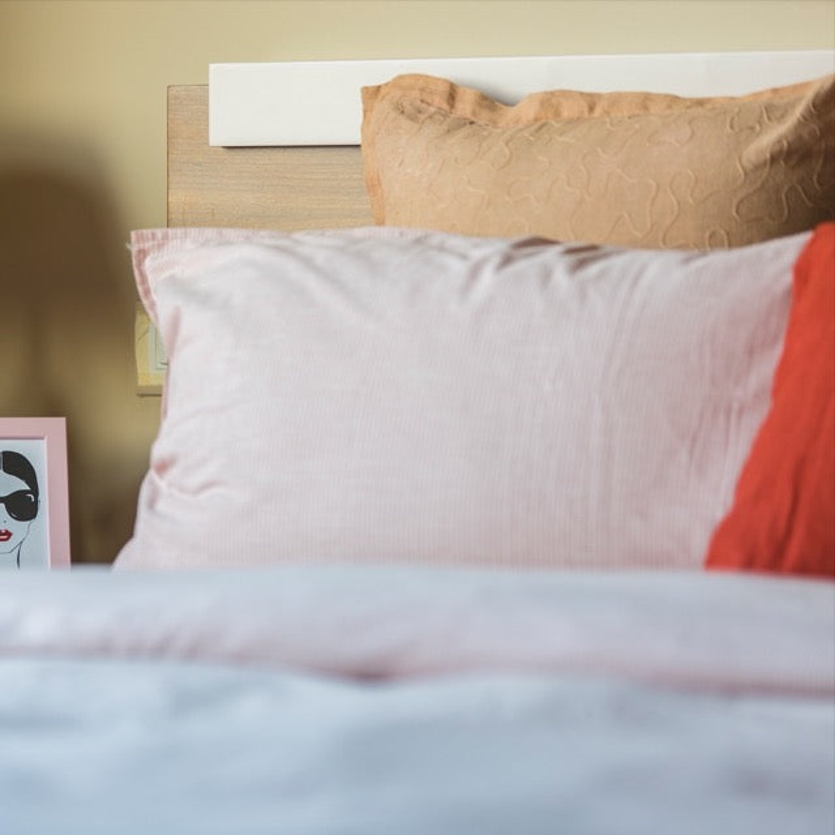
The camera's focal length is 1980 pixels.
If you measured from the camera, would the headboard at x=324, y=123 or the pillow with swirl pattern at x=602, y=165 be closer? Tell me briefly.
That would be the pillow with swirl pattern.

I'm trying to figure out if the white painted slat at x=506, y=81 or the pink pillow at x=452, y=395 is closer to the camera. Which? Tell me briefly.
It's the pink pillow.

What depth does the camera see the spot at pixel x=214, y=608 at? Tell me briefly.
Somewhere near 1.27m.

